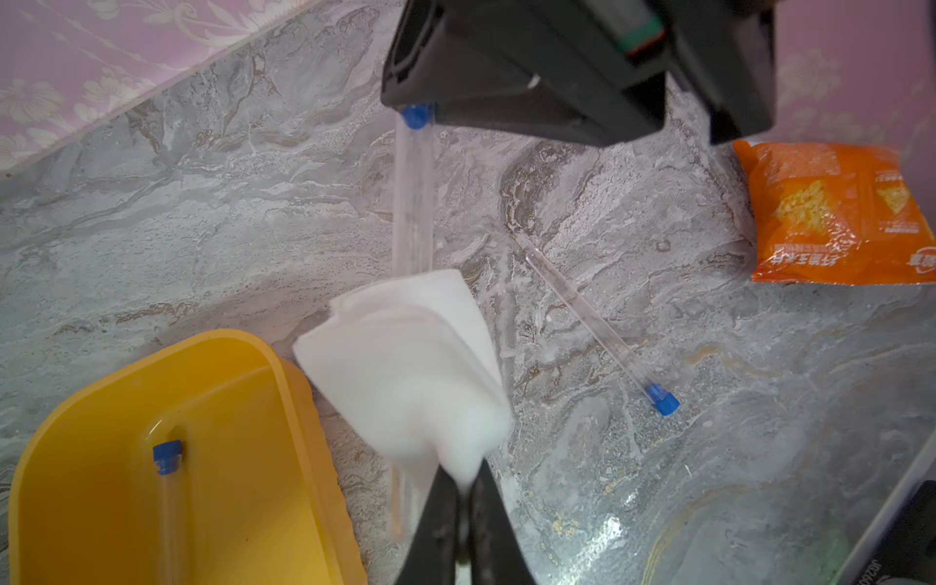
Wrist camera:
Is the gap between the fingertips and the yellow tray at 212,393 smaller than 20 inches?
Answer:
Yes.
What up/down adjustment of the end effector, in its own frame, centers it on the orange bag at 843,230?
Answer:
Up: 0.5 inches.
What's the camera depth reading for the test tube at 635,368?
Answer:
10.3 inches.
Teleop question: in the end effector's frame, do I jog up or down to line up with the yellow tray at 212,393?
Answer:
Down.
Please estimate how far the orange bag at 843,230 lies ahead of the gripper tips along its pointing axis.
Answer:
7.1 inches.
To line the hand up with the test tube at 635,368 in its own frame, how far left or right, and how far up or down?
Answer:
Right: 5.4 inches / down: 3.3 inches.
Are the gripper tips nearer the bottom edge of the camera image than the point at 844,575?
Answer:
No.
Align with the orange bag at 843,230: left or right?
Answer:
Right.
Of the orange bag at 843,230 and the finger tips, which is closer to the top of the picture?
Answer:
The orange bag at 843,230.
